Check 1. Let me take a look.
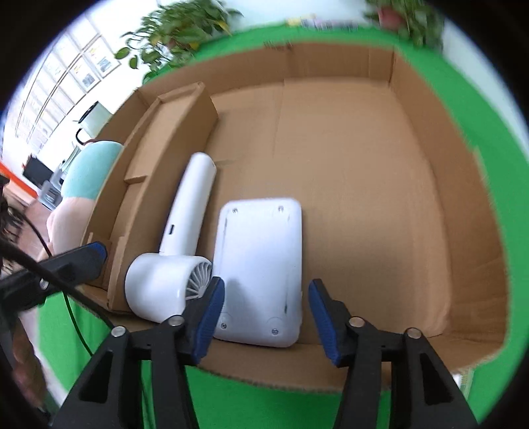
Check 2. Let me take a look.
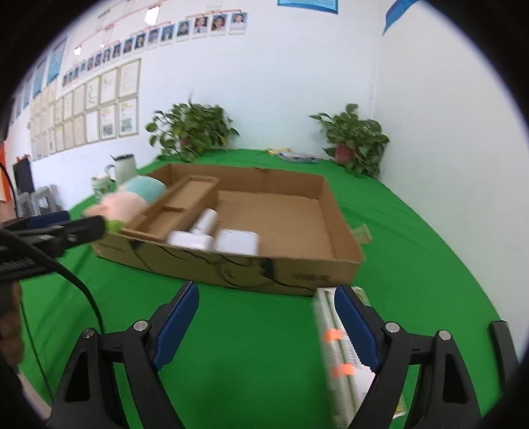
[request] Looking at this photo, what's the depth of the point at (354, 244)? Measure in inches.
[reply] Roughly 10.1 in.
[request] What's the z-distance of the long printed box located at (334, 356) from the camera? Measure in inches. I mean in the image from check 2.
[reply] Roughly 6.1 in.
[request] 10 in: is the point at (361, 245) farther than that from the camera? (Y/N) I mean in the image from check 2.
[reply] Y.
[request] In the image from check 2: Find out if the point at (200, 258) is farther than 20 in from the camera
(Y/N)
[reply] N.
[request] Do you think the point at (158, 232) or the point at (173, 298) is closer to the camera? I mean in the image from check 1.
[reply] The point at (173, 298).
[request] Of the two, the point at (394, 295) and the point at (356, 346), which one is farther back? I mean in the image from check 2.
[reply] The point at (394, 295).
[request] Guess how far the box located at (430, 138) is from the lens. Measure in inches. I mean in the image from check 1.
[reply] Roughly 5.1 in.
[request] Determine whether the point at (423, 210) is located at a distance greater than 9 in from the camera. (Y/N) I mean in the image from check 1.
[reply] N.
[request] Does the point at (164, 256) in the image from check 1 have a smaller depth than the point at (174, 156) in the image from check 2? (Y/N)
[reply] Y.
